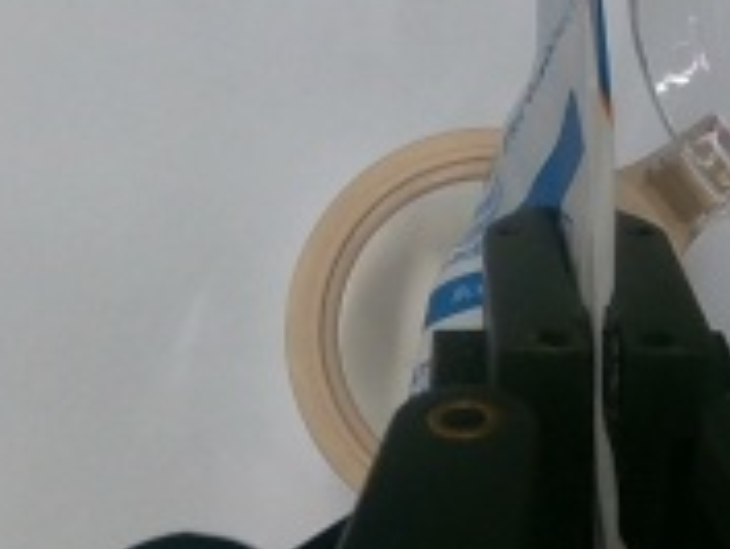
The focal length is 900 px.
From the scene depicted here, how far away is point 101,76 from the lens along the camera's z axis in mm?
271

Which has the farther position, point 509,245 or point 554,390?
point 509,245

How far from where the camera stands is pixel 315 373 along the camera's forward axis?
0.166 metres

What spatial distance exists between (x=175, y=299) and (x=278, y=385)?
0.124ft

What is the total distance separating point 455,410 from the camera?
3.18 inches

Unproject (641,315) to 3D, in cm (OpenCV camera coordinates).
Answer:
(2.9, 0.4, 9.1)

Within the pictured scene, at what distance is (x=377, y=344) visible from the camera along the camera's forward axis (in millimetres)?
260

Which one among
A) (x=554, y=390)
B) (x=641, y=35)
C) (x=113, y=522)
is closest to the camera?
(x=554, y=390)

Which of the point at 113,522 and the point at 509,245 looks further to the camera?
the point at 113,522

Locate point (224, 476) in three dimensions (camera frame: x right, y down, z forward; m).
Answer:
(-0.038, 0.056, 0.256)

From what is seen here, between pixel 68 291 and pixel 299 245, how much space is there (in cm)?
6.4

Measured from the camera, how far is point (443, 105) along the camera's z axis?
27.0 centimetres

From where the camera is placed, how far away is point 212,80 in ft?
0.890

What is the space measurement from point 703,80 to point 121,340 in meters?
0.175

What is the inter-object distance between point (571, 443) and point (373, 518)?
2.7cm

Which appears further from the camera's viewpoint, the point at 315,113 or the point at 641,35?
the point at 315,113

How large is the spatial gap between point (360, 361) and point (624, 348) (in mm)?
177

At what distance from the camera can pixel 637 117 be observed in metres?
0.268

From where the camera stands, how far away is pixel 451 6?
0.274m

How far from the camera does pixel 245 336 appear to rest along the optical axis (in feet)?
0.858

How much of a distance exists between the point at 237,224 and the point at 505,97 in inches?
3.46

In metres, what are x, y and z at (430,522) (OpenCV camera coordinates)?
(0.005, 0.018, 0.066)

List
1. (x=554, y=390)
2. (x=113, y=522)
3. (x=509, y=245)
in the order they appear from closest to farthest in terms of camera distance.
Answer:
(x=554, y=390) → (x=509, y=245) → (x=113, y=522)
